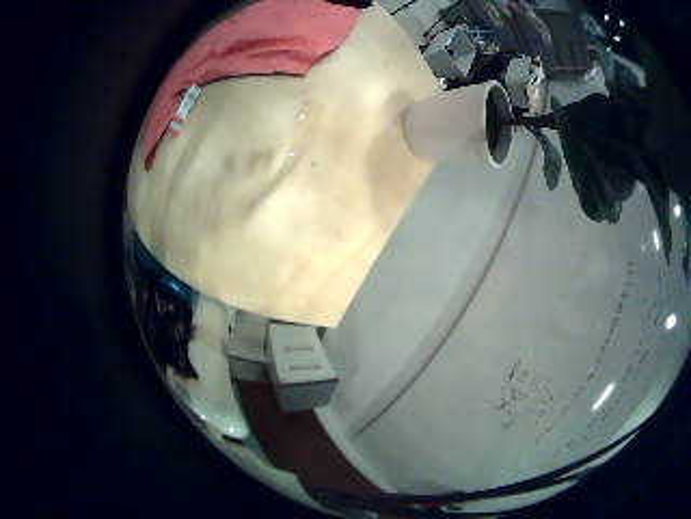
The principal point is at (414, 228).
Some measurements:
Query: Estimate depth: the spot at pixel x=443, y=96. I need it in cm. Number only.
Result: 27.6
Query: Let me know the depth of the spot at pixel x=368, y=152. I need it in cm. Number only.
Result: 32.9
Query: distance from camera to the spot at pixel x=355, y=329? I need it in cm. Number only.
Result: 93.7
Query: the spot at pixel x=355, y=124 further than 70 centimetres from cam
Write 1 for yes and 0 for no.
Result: 0
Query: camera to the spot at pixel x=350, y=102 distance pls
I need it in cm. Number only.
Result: 26.2
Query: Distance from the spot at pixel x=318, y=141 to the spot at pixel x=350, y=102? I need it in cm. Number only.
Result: 10.5
